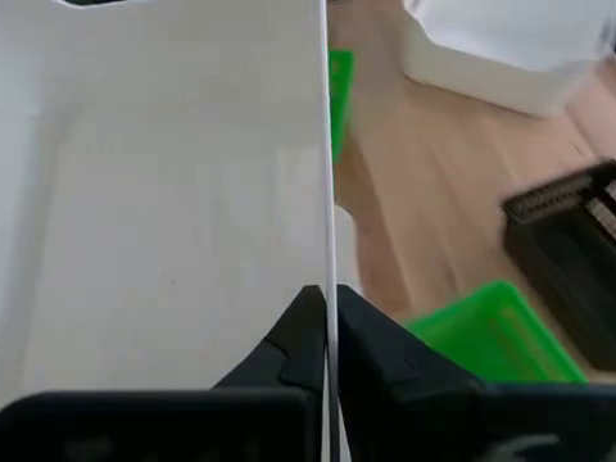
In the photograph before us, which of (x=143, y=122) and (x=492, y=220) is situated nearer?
(x=143, y=122)

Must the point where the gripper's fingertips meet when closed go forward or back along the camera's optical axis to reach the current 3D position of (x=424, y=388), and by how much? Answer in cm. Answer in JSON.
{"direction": "back", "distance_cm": 5.1}

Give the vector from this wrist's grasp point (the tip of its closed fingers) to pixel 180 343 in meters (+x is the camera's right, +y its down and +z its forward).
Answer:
(-0.057, 0.027, 0.056)

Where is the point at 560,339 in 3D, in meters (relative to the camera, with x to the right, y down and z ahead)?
(0.202, 0.087, 0.340)

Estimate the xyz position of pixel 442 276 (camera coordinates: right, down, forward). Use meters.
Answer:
(0.117, 0.040, 0.371)

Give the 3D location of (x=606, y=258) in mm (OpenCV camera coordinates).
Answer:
(260, 24, 373)

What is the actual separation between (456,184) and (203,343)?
12.94 inches

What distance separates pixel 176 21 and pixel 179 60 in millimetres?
17

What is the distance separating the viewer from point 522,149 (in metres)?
0.44

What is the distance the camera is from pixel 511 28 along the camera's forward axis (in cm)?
51.2

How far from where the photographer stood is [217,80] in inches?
7.34

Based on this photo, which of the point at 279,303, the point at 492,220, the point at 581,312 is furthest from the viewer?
the point at 492,220

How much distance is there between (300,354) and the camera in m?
0.07

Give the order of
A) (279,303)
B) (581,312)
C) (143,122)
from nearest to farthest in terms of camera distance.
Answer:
(279,303) < (143,122) < (581,312)

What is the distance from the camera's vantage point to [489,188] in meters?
0.41

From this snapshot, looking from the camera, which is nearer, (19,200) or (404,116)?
(19,200)

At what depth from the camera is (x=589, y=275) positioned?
366 millimetres

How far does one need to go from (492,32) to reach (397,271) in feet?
1.15

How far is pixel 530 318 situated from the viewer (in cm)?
30.0

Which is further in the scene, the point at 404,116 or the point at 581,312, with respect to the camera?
the point at 404,116

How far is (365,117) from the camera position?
0.47 meters

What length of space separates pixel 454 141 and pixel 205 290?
359 mm

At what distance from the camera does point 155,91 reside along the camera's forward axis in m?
0.19

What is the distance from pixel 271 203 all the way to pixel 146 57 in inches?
3.38

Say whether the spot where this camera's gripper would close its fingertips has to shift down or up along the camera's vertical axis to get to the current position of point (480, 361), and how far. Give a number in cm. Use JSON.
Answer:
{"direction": "down", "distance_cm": 8.3}

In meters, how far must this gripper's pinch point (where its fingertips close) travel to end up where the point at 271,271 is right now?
0.07

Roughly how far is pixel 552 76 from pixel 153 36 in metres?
0.40
